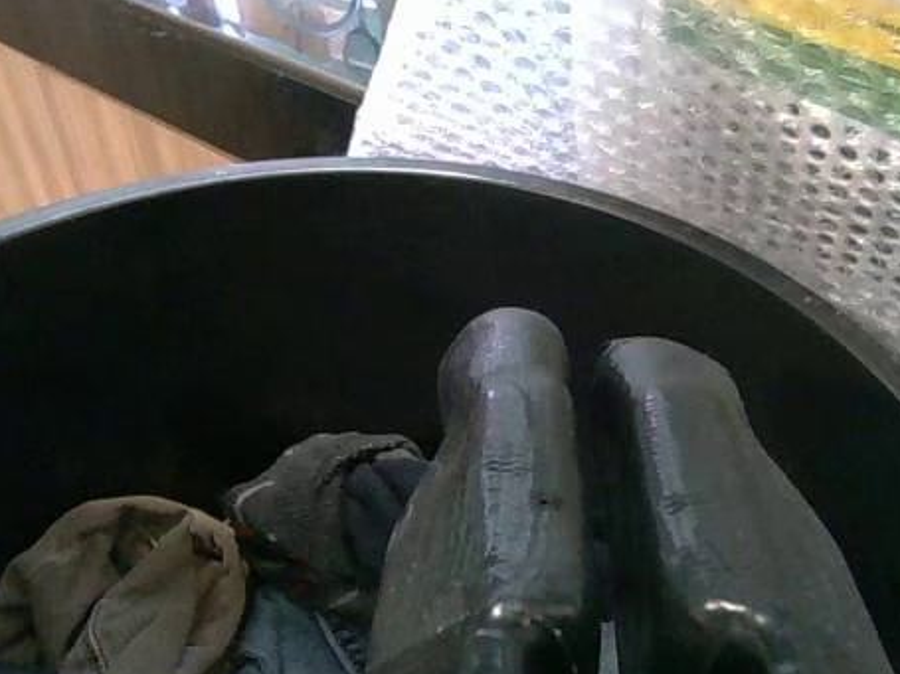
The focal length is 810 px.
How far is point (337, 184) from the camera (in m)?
0.24
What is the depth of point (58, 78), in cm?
76.2
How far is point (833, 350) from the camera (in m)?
0.21
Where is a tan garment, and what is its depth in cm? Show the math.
Pixel: (123, 603)
Opposite edges: (32, 547), (223, 656)
Size in pixels = sqrt((223 - 32)**2 + (656 - 547)**2) = 220 px
Real size ~ 7.3 cm
Depth = focal length * real size / size in pixels = 810 * 7.3 / 220 = 26.9 cm
